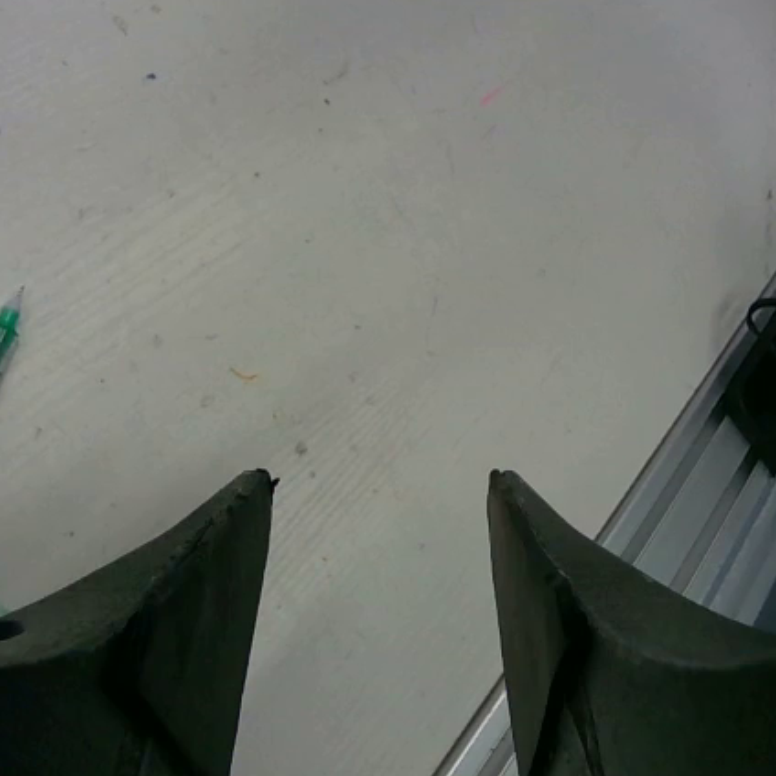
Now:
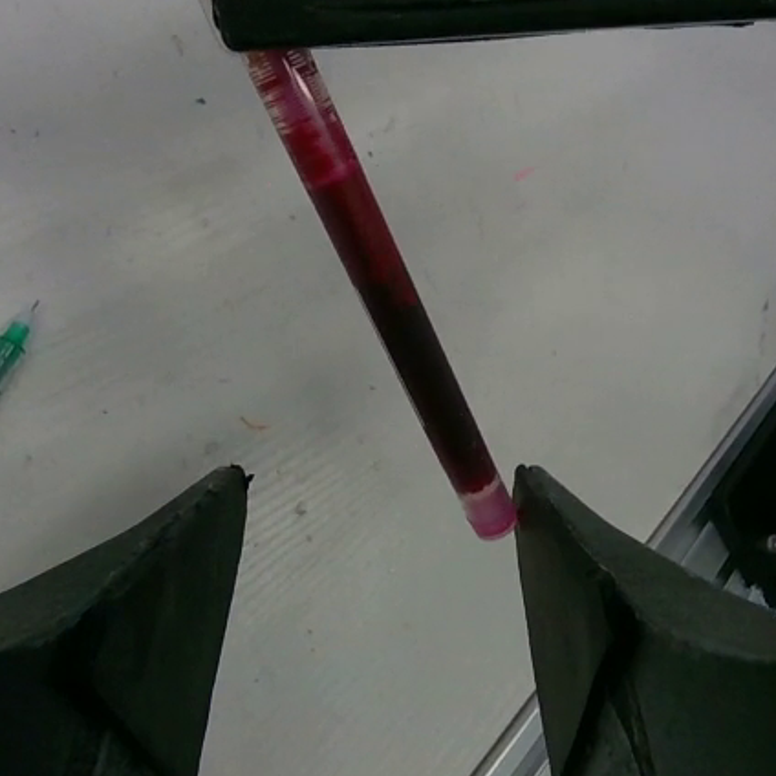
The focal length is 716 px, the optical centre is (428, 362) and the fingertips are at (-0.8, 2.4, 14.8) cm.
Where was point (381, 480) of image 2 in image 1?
[377, 413]
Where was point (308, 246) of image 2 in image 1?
[275, 200]
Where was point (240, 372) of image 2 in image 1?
[225, 328]
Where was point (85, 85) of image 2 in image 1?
[36, 78]
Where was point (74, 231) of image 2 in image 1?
[47, 218]
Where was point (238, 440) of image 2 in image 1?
[231, 390]
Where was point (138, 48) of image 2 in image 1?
[81, 35]
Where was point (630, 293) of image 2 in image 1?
[617, 202]
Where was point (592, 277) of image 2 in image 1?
[574, 191]
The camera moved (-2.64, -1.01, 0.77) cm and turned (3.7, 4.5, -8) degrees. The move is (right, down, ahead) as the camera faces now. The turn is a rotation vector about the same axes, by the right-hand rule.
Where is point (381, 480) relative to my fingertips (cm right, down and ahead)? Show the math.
Same point in image 1: (377, 413)
Lens distortion: small
With the camera's turn undone = (377, 413) rotated by (-3.7, -4.5, 8) degrees = (310, 449)
Disparity in x = 310 - 381 = -71 px
Pixels from centre = 310 - 428 = -118 px
Depth = (focal length * move right - pixels from centre * move ahead) / disparity = (716 * (-2.64) - (-118) * 0.77) / (-71) = (-1890.24 - (-90.86)) / (-71) = -1799.38 / (-71) = 25.3 cm
Right of the camera = (x - centre x) * depth / focal length = (381 - 428) * 25.3 / 716 = -1.7 cm
Down from the camera = (y - centre y) * depth / focal length = (480 - 362) * 25.3 / 716 = 4.2 cm
Offset = (right, down, depth) - fingertips = (-1.7, 4.2, 25.3) - (-0.8, 2.4, 14.8) = (-0.9, 1.8, 10.5) cm
Between the fingers? no
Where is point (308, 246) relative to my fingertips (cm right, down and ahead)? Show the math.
Same point in image 1: (275, 200)
Lens distortion: small
With the camera's turn undone = (275, 200) rotated by (-3.7, -4.5, 8) degrees = (239, 222)
Disparity in x = 239 - 308 = -69 px
Pixels from centre = 239 - 428 = -189 px
Depth = (focal length * move right - pixels from centre * move ahead) / disparity = (716 * (-2.64) - (-189) * 0.77) / (-69) = (-1890.24 - (-145.53)) / (-69) = -1744.71 / (-69) = 25.3 cm
Right of the camera = (x - centre x) * depth / focal length = (308 - 428) * 25.3 / 716 = -4.2 cm
Down from the camera = (y - centre y) * depth / focal length = (246 - 362) * 25.3 / 716 = -4.1 cm
Offset = (right, down, depth) - fingertips = (-4.2, -4.1, 25.3) - (-0.8, 2.4, 14.8) = (-3.4, -6.5, 10.5) cm
Between the fingers? no
